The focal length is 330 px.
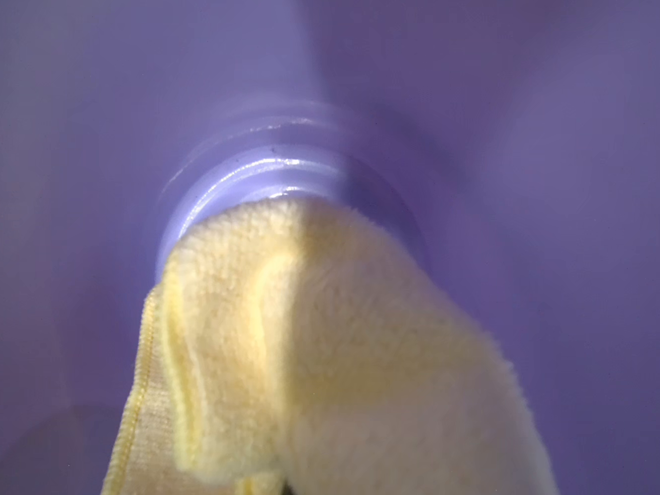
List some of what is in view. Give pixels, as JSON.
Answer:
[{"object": "cloth", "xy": [335, 346]}]

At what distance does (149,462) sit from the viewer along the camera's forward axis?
96 mm

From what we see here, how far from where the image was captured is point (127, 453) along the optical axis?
0.097 meters

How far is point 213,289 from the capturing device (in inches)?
2.86

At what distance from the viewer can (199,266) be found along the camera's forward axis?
7.3 centimetres
